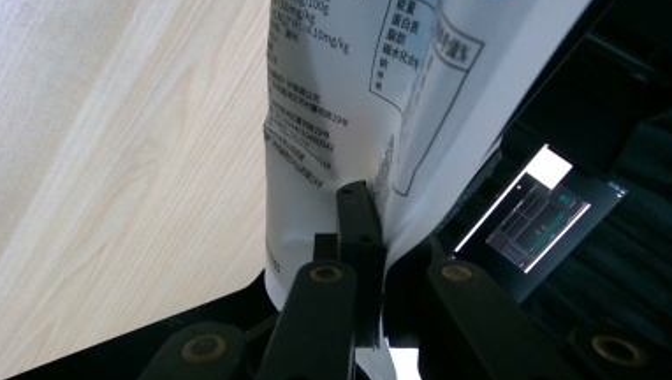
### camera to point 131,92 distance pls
about 22.9 centimetres

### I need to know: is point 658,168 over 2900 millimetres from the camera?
no

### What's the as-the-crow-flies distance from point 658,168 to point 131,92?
about 159.3 centimetres

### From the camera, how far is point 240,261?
about 53.3 centimetres

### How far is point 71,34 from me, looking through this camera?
about 18.3 centimetres

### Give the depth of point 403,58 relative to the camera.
about 9.2 centimetres

